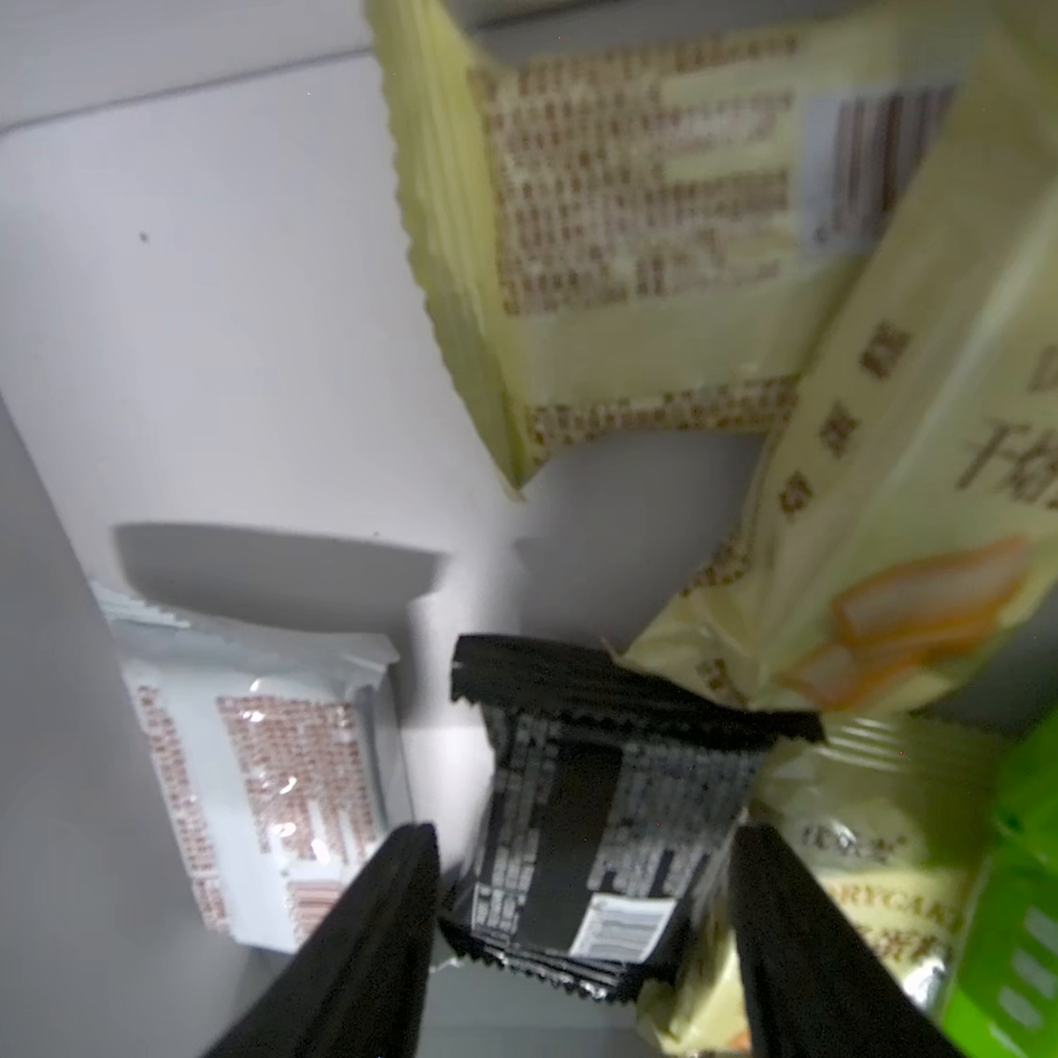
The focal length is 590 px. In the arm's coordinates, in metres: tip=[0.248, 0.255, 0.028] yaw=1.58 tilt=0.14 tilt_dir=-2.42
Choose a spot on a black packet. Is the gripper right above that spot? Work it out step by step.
Black packet: pixel (613, 780)
Where the gripper would land: (593, 856)
Gap right in the picture ≈ 0.003 m
Gap up in the picture ≈ 0.017 m
Picture right, in the arm's axes = (cos(yaw), sin(yaw)) = (cos(1.58), sin(1.58)) = (-0.009, 1.000)
Picture up, in the arm's axes = (-sin(yaw), cos(yaw)) = (-1.000, -0.009)
Move = gap right · picture right + gap up · picture up = 0.003 · (-0.009, 1.000) + 0.017 · (-1.000, -0.009) = (-0.017, 0.003) m
Goal = tip + move = (0.248, 0.255) + (-0.017, 0.003) = (0.231, 0.258) m
Length of the move = √((-0.017)² + 0.003²) = 0.017 m
Lined up (within 0.02 m)? 0.017 < 0.02, so yes
